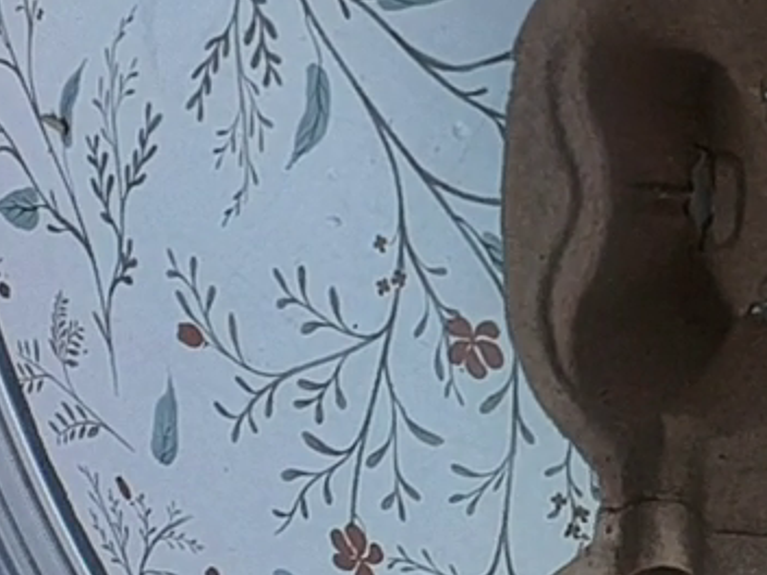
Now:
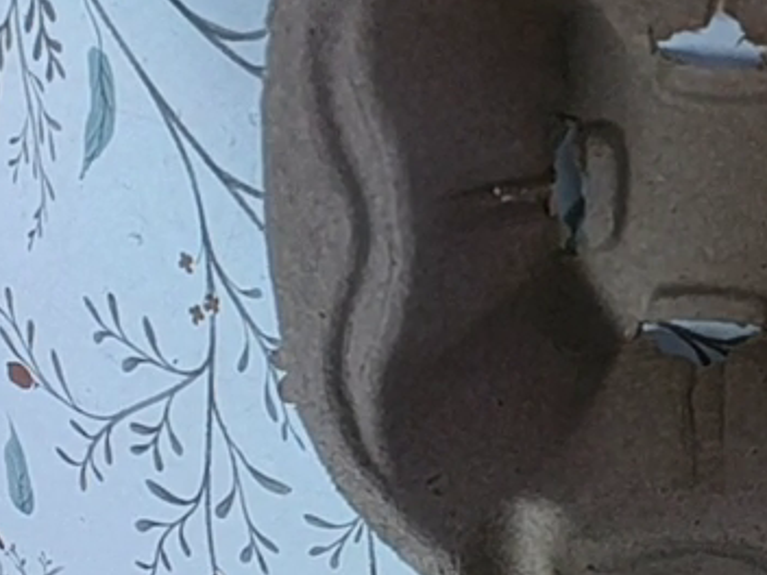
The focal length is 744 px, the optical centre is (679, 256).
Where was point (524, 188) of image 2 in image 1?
[673, 191]
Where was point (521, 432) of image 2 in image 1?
[671, 369]
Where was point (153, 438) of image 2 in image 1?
[319, 394]
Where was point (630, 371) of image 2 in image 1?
[744, 336]
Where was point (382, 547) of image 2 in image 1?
[518, 495]
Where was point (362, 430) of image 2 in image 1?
[559, 347]
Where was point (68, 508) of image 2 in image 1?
[213, 458]
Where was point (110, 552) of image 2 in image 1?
[247, 500]
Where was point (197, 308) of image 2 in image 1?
[384, 281]
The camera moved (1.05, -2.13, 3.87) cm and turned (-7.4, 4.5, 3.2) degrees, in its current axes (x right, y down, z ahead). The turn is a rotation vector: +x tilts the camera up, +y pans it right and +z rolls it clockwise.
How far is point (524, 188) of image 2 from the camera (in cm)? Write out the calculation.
In image 1: (673, 191)
Lens distortion: small
Corrected for the turn = (673, 191) rotated by (7.4, -4.5, -3.2) degrees = (607, 94)
Parallax in y = 94 - 188 = -94 px
Pixels from centre = 94 - 256 = -162 px
Depth = (focal length * move down - pixels from centre * move ahead) / parallax = (744 * (-2.13) - (-162) * 3.87) / (-94) = (-1584.72 - (-626.94)) / (-94) = -957.78 / (-94) = 10.2 cm
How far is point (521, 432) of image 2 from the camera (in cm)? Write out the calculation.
In image 1: (671, 369)
Lens distortion: small
Corrected for the turn = (671, 369) rotated by (7.4, -4.5, -3.2) degrees = (616, 274)
Parallax in y = 274 - 432 = -158 px
Pixels from centre = 274 - 256 = 18 px
Depth = (focal length * move down - pixels from centre * move ahead) / parallax = (744 * (-2.13) - 18 * 3.87) / (-158) = (-1584.72 - 69.66) / (-158) = -1654.38 / (-158) = 10.5 cm
